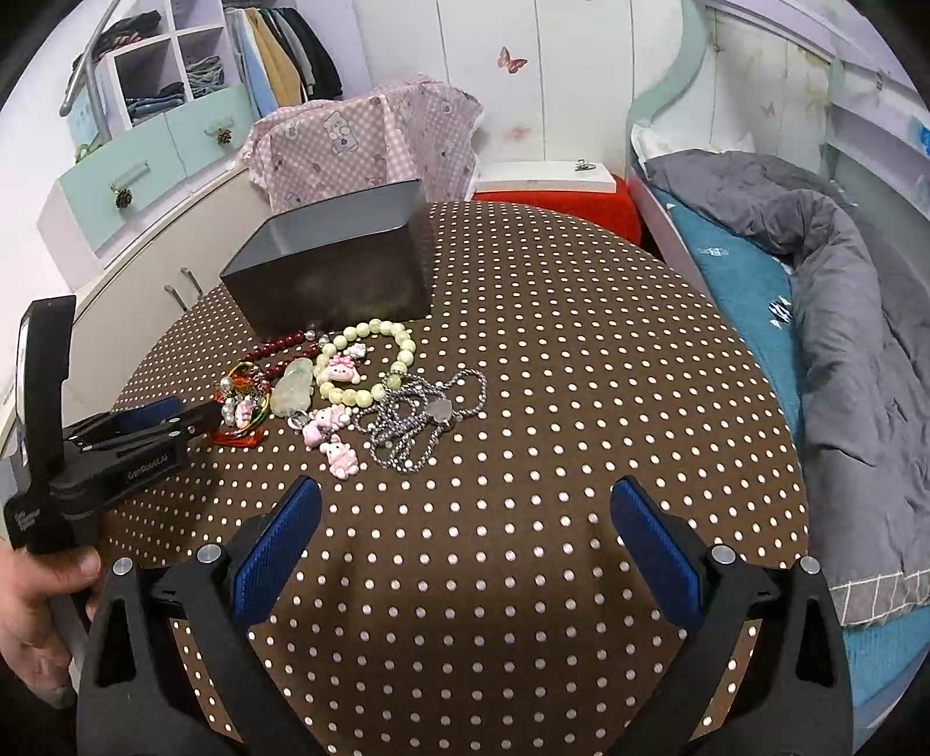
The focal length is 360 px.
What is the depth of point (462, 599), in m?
0.12
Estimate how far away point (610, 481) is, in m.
0.15
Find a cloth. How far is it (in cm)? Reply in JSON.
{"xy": [318, 150], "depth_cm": 81.7}
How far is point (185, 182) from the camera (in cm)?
67.0
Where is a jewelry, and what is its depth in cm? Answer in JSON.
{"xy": [395, 429], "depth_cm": 17.7}
